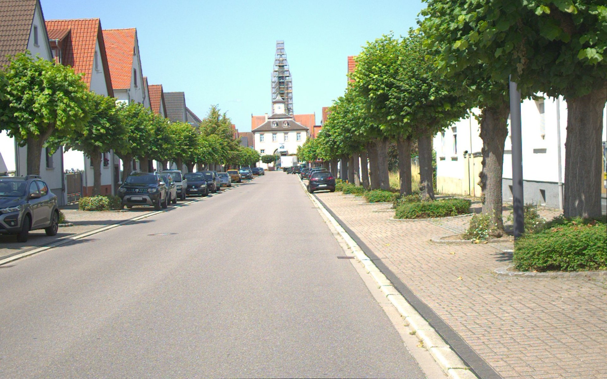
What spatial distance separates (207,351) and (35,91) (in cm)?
2431

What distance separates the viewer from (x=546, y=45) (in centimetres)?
1424

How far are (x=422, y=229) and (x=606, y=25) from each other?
1182 cm

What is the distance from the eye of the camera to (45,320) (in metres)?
11.2

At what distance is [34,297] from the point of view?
13371mm

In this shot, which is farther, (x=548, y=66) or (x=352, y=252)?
(x=352, y=252)

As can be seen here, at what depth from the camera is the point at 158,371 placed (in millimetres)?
8195

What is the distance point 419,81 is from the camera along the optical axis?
2791cm

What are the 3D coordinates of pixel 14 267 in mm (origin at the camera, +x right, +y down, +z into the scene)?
(-4778, 1363, 18034)

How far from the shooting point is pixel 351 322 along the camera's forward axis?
10.7 metres

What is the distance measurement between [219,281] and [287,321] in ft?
12.5

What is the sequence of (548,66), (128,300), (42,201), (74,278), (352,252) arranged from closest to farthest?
(128,300) → (548,66) → (74,278) → (352,252) → (42,201)

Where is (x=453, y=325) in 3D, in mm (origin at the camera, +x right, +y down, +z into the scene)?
(1437, 1310, 10227)

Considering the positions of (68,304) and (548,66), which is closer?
(68,304)

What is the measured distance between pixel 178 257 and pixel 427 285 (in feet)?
20.2

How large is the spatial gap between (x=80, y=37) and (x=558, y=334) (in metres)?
55.3

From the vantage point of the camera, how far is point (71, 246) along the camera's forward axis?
900 inches

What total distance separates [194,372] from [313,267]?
864 cm

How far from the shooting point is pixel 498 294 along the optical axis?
1226 centimetres

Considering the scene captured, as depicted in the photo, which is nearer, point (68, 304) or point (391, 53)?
point (68, 304)

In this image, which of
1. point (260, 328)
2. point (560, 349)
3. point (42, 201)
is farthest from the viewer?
point (42, 201)

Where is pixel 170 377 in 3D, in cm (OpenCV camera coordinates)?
(-96, 139, 792)

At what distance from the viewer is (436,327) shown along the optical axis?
33.3 ft
